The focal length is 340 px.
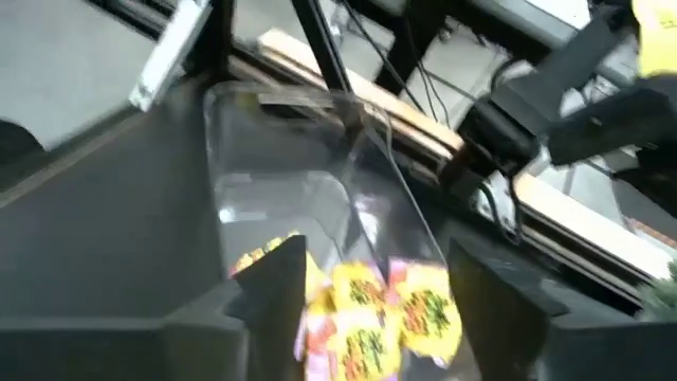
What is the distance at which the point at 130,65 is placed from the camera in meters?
0.418

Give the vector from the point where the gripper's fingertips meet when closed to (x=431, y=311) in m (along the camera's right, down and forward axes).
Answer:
(0.056, 0.074, 0.157)

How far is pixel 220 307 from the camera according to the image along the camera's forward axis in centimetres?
6.2

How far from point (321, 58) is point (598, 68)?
0.978ft

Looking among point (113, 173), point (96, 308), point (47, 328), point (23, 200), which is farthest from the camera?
point (113, 173)

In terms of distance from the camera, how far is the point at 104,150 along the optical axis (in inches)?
12.94

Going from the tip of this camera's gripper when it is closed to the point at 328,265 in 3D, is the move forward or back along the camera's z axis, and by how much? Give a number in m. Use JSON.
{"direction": "forward", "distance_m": 0.229}

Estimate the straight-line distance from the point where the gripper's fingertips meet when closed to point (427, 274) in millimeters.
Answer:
188

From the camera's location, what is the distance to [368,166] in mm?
414

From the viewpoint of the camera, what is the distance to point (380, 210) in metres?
0.390

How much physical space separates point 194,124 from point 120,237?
159 millimetres

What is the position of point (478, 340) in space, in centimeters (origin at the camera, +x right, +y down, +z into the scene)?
(3.4, 3.7, 8.6)

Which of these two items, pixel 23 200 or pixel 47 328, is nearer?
pixel 47 328

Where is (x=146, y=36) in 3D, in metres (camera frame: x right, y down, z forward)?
(-0.265, -0.208, 0.458)

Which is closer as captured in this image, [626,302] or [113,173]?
[113,173]

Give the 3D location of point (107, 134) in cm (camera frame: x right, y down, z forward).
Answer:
(-23.6, -5.7, 34.0)

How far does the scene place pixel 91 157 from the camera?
320 mm

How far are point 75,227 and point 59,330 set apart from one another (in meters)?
0.306

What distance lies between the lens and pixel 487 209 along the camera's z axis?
0.454m

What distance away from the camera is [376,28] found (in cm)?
80.4

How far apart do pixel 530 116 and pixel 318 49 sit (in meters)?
0.237

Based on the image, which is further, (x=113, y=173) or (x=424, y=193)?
(x=424, y=193)

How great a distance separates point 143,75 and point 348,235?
288 mm

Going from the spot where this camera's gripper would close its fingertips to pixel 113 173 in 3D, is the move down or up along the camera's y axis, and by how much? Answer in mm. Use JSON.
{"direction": "up", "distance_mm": 36}

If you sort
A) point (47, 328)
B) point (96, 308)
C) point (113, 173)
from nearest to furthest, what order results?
point (47, 328)
point (96, 308)
point (113, 173)

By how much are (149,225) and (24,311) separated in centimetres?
9.7

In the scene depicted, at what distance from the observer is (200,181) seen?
1.137 ft
